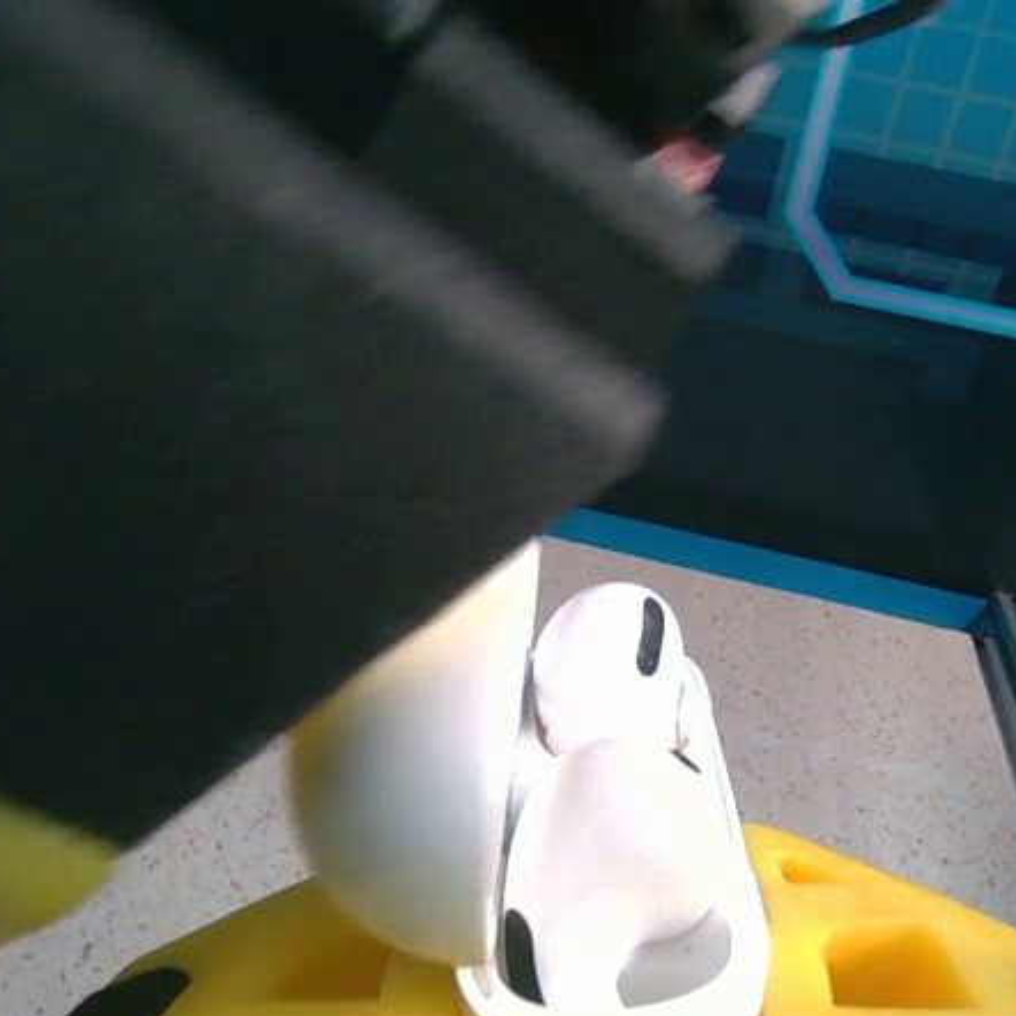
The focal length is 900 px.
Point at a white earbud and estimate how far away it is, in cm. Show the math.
Position in the image: (614, 867)
Edge pixels: (529, 798), (673, 934)
Size in the image = sqrt((673 - 529)**2 + (934 - 798)**2) = 198 px
Physical size ~ 1.4 cm
Depth = focal length * physical size / size in the image = 900 * 1.4 / 198 = 6.4 cm
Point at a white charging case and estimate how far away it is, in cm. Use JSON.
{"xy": [410, 794], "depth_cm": 5.3}
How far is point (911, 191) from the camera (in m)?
0.587
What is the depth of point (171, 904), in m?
0.376
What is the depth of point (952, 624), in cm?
68.4
